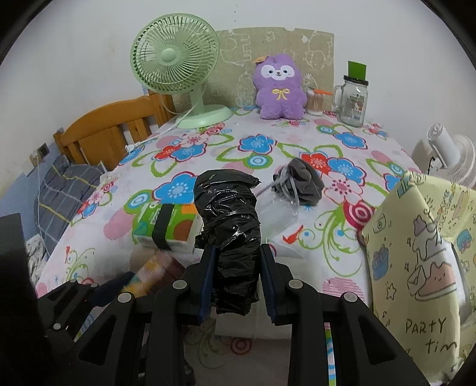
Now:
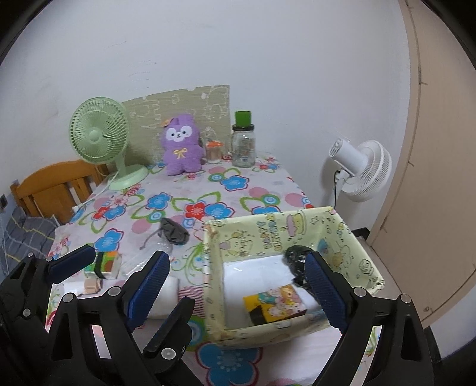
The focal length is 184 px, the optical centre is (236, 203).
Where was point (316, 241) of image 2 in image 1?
[458, 231]
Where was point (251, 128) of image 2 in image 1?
[365, 83]
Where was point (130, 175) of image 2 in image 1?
[208, 113]
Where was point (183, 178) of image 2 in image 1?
[284, 124]
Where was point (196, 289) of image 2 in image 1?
[346, 283]
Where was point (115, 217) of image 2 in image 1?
[189, 158]
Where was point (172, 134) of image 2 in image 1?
[270, 71]
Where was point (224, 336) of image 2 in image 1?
moved
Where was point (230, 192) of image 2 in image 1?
[351, 149]
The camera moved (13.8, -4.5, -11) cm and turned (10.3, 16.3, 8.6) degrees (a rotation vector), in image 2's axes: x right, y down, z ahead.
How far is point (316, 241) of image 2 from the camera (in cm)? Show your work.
In image 1: (458, 231)
Lens distortion: too large to triangulate
Depth by eye ≈ 29.0 cm
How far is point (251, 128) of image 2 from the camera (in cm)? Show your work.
In image 1: (365, 83)
Lens distortion: too large to triangulate
Depth by eye ≈ 54.6 cm
